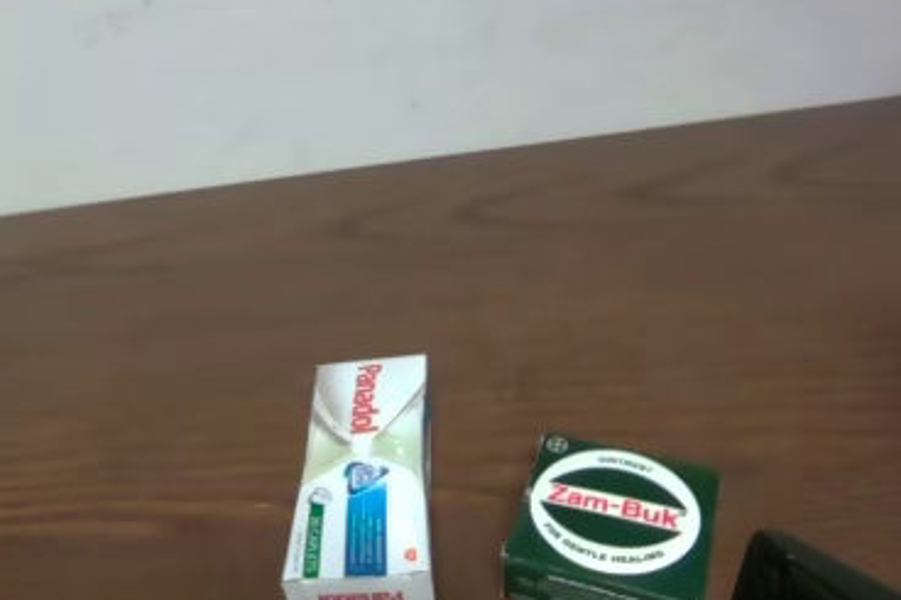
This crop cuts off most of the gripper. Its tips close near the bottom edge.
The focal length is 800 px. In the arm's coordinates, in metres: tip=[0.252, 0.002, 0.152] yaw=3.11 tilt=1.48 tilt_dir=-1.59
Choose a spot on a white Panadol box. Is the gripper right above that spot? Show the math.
White Panadol box: at (358, 564)
Going straight down, the gripper lands: below the image
Offset right in the image: about -0.011 m
Offset up in the image: about 0.118 m
Image right, in the arm's axes = (cos(yaw), sin(yaw)) = (cos(3.11), sin(3.11)) = (-1.000, 0.032)
Image up, in the arm's axes = (-sin(yaw), cos(yaw)) = (-0.032, -1.000)
Move = offset right * image right + offset up * image up = -0.011 * (-1.000, 0.032) + 0.118 * (-0.032, -1.000) = (0.007, -0.118) m
Target = tip + move = (0.252, 0.002) + (0.007, -0.118) = (0.259, -0.116) m
Length of the move = sqrt(0.007^2 + (-0.118)^2) = 0.118 m
Lined up (within 0.02 m)? 0.118 >= 0.02, so no
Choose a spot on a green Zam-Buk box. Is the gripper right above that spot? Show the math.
Green Zam-Buk box: at (613, 527)
Going straight down, the gripper lands: below the image
Offset right in the image: about 0.075 m
Offset up in the image: about 0.122 m
Image right, in the arm's axes = (cos(yaw), sin(yaw)) = (cos(3.11), sin(3.11)) = (-1.000, 0.032)
Image up, in the arm's axes = (-sin(yaw), cos(yaw)) = (-0.032, -1.000)
Move = offset right * image right + offset up * image up = 0.075 * (-1.000, 0.032) + 0.122 * (-0.032, -1.000) = (-0.079, -0.120) m
Target = tip + move = (0.252, 0.002) + (-0.079, -0.120) = (0.173, -0.118) m
Length of the move = sqrt((-0.079)^2 + (-0.120)^2) = 0.144 m
Lined up (within 0.02 m)? 0.144 >= 0.02, so no
